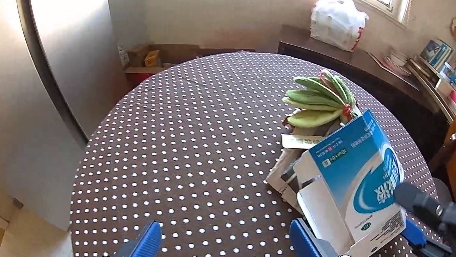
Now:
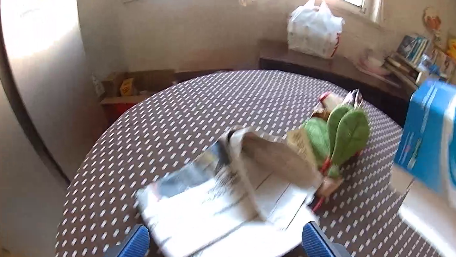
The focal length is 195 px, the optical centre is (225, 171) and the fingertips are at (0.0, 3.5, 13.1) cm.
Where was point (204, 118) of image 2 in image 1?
[218, 95]
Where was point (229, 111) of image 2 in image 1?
[244, 91]
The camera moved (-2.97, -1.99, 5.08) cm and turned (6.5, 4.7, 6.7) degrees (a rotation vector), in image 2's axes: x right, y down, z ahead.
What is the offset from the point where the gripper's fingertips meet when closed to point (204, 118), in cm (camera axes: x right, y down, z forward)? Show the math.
Same point in image 1: (218, 95)
Lens distortion: too large to triangulate
Estimated depth ≈ 25.8 cm
Right of the camera ≈ -2.9 cm
Down from the camera ≈ -7.2 cm
Offset = (right, down, depth) − fingertips = (-2.9, -7.2, 25.8) − (0.0, 3.5, 13.1) = (-2.9, -10.7, 12.7) cm
Between the fingers? no
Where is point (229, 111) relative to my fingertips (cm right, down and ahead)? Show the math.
Same point in image 1: (244, 91)
Lens distortion: small
With the camera's turn undone = (244, 91) rotated by (-6.5, -4.7, -6.7) degrees = (220, 115)
Parallax in x = 220 − 229 = -9 px, too small to triangulate
Estimated depth ≈ 27.0 cm
Right of the camera ≈ 0.6 cm
Down from the camera ≈ -8.5 cm
Offset = (right, down, depth) − fingertips = (0.6, -8.5, 27.0) − (0.0, 3.5, 13.1) = (0.6, -12.0, 13.9) cm
Between the fingers? no
